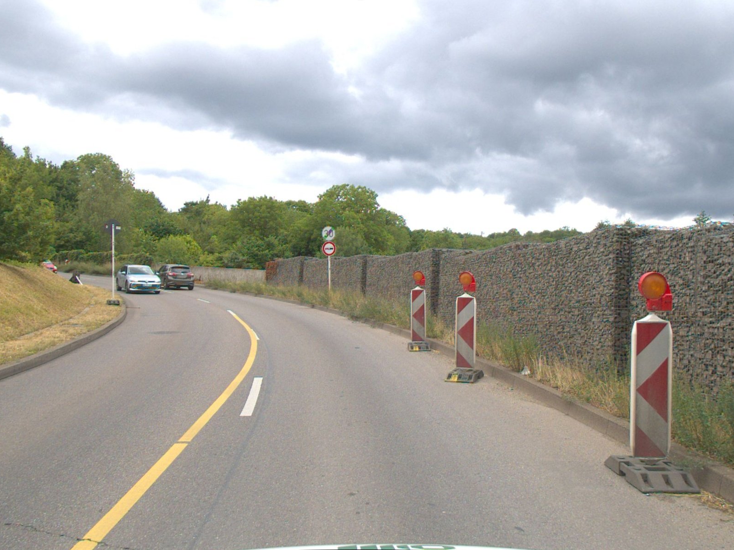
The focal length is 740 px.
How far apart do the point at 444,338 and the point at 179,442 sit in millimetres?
9672

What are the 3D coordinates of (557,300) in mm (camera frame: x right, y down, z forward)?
(3010, 384, 11766)

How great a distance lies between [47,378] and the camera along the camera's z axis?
426 inches

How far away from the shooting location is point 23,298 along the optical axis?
775 inches

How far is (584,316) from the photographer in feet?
35.2

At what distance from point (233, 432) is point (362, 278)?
2242 centimetres

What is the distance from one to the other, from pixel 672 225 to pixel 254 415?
223 inches

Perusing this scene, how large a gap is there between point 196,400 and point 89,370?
3479 millimetres

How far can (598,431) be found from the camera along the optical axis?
747 cm

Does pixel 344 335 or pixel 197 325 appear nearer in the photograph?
pixel 344 335

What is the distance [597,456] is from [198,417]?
163 inches

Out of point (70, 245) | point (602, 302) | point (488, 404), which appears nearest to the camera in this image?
point (488, 404)

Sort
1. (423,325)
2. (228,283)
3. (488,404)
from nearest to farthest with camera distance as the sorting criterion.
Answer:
(488,404)
(423,325)
(228,283)

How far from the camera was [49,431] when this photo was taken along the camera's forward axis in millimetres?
7078

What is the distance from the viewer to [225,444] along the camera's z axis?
6797 millimetres

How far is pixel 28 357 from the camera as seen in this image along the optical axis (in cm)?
1211

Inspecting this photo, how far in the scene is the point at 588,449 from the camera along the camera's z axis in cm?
672

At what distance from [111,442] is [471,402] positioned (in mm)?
4318

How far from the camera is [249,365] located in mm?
12476

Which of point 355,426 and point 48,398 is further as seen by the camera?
point 48,398

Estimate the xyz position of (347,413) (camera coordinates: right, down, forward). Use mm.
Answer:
(-217, 1479, 8323)

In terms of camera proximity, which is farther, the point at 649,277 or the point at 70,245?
the point at 70,245

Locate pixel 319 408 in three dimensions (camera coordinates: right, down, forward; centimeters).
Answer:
(-54, 147, 856)
